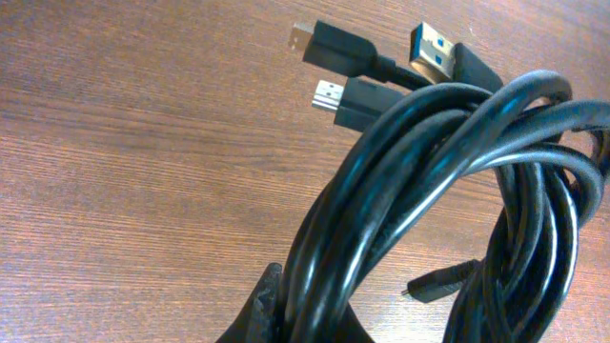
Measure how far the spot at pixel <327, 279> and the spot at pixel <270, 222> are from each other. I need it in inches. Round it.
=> 8
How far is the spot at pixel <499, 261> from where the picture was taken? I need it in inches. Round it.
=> 4
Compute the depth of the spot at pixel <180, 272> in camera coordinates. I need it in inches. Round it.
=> 9
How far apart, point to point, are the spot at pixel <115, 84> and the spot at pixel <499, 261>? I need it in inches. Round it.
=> 11
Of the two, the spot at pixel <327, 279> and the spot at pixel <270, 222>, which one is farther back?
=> spot at pixel <270, 222>
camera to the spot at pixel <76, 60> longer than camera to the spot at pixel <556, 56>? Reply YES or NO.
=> NO
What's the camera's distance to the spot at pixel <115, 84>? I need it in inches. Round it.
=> 10
